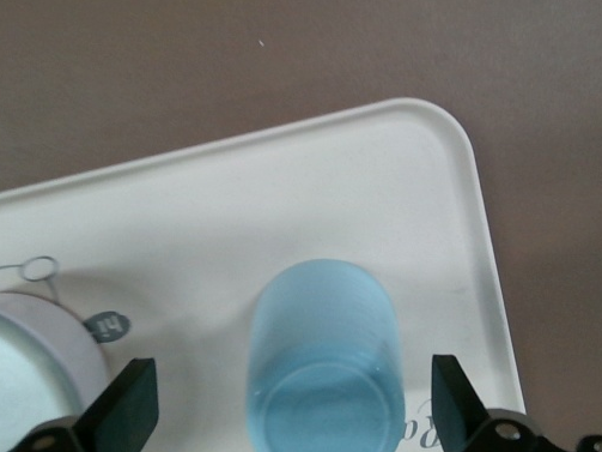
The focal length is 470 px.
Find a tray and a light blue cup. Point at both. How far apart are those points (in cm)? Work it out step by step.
Tray: pixel (163, 245), depth ≈ 23.4 cm
Light blue cup: pixel (326, 393), depth ≈ 14.7 cm
Gap in the image plane ≈ 9.0 cm
Depth gap = 23.4 - 14.7 = 8.7 cm
Distance = √(gap in the image plane² + depth gap²) = √(9.0² + 8.7²) = 12.5 cm
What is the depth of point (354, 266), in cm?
23.7
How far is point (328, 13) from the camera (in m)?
0.23
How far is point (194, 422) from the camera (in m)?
0.24
